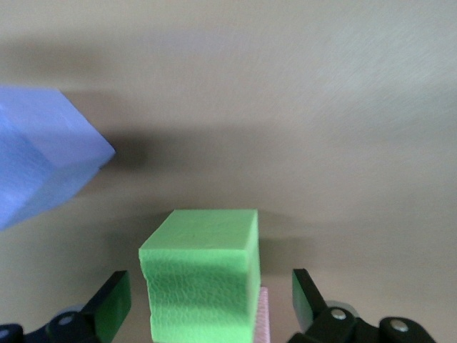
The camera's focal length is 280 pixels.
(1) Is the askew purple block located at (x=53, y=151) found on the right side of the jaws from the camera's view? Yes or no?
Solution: No.
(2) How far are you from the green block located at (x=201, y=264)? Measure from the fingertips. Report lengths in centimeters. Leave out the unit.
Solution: 2.9
